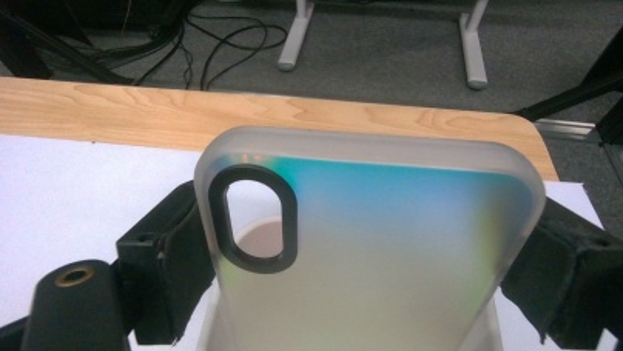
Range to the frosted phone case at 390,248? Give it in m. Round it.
0.07m or so.

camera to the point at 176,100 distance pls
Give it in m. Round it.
The point at 176,100 sits about 0.35m away.

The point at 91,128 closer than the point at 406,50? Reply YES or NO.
YES

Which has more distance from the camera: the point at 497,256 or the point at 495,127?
Probably the point at 495,127.

